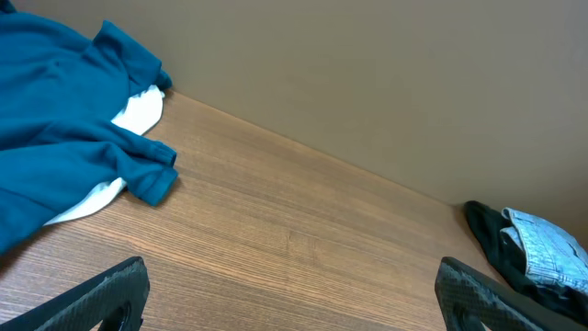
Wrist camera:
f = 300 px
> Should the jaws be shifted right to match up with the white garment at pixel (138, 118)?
no
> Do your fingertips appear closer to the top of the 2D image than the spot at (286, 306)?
yes
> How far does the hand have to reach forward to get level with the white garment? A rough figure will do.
344mm
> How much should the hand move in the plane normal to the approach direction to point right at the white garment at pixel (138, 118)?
226mm left, 54mm down
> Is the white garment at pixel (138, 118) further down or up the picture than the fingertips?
up
